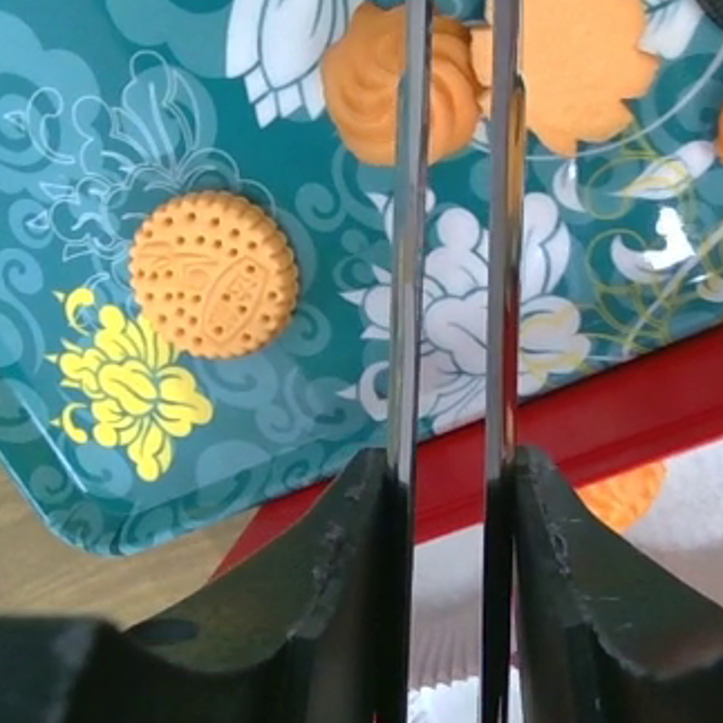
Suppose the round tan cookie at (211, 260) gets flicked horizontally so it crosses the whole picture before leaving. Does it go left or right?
Right
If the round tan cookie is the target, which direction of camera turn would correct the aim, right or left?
Left
